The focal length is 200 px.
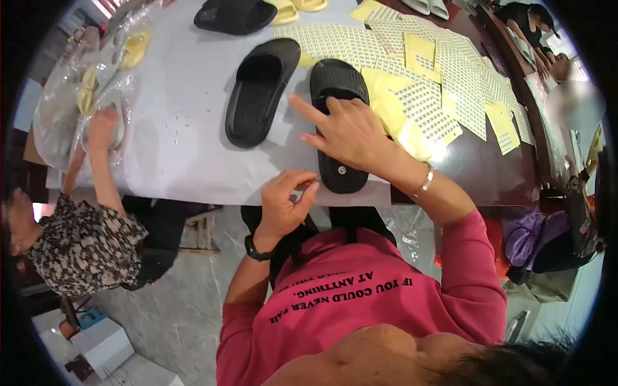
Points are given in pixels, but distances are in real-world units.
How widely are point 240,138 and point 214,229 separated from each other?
98.8cm

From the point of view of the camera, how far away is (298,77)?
1.145ft

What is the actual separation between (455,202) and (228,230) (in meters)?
1.161

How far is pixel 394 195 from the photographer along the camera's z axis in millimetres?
329

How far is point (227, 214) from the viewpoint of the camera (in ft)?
3.727

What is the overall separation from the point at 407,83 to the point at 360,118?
0.765ft

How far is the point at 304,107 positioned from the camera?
0.865ft

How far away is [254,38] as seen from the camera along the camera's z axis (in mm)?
350

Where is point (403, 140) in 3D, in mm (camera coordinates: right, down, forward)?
(178, -105, 335)

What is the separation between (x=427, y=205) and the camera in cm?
25.6

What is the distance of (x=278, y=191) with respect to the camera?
27.8 cm

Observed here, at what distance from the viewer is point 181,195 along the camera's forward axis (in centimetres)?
34.5

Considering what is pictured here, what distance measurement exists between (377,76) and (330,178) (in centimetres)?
25.2

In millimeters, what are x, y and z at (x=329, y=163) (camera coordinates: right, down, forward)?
(34, -53, 324)

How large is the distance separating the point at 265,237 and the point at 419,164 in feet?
0.850

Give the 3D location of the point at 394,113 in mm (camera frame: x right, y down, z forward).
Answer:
(167, -160, 339)

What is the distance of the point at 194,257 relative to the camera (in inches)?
44.00

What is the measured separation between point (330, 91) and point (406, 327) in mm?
334
